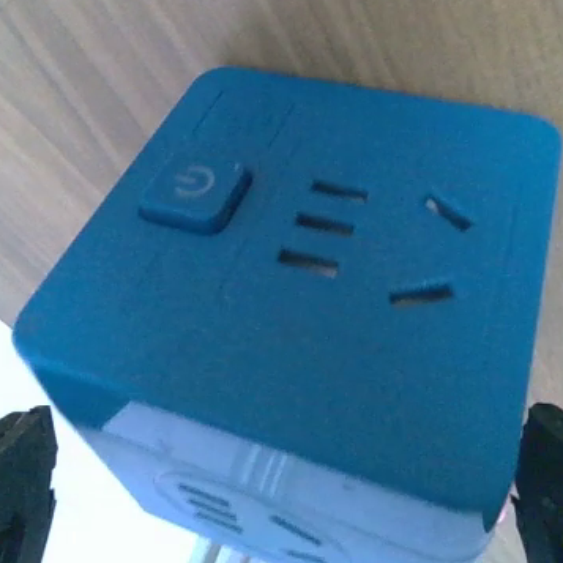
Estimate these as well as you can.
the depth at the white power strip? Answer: 7.1 cm
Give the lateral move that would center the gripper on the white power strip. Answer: Right 0.9 cm
